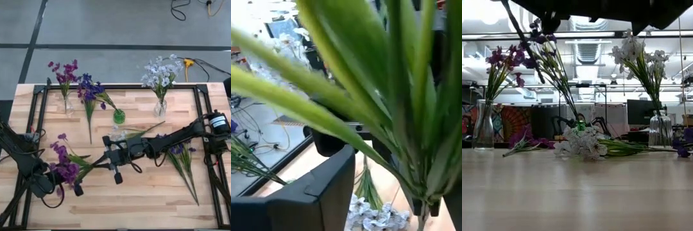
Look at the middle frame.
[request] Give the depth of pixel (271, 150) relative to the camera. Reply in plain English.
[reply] About 285.5 cm from the camera.
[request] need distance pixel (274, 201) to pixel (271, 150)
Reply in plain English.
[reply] Approximately 300.7 cm.
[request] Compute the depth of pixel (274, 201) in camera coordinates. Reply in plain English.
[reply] 3.8 cm, roughly.
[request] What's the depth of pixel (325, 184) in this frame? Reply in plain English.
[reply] Estimated at 6.6 cm.
